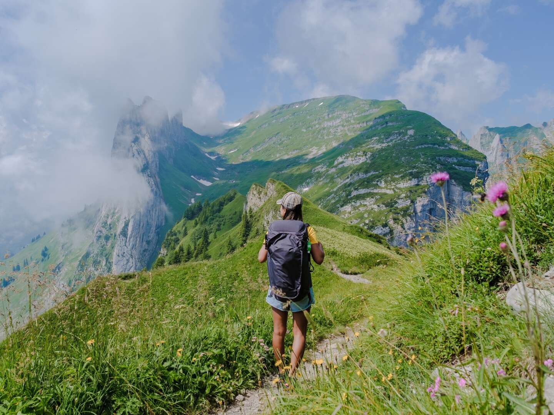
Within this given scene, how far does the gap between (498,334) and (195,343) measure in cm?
427

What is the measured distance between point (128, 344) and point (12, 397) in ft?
4.98

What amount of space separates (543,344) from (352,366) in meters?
2.20

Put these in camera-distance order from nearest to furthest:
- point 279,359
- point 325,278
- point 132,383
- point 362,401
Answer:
1. point 362,401
2. point 132,383
3. point 279,359
4. point 325,278

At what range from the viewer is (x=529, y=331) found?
111 cm

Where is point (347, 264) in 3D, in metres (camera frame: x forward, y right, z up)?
(24.20, 5.77, -4.67)

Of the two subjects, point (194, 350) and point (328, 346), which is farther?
point (328, 346)

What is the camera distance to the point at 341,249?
26203mm

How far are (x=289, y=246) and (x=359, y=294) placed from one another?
6090 mm

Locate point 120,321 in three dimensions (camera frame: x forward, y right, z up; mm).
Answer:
(5512, -2917, -2115)

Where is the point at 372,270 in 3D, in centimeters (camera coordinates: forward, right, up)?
(2302, 740, -489)

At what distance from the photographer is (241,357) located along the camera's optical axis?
5.27 m

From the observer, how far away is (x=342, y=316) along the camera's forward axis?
26.4ft

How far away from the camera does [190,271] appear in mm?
24516

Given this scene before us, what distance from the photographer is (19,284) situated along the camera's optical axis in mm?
4332

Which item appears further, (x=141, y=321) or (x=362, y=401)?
(x=141, y=321)

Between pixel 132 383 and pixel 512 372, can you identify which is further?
pixel 132 383

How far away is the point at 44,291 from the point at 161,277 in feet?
67.9

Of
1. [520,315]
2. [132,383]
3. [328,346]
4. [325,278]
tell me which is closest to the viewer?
[520,315]

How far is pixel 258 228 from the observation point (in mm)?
75000

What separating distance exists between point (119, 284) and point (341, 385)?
576cm

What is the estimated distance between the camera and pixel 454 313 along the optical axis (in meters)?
3.84

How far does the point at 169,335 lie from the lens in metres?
4.88
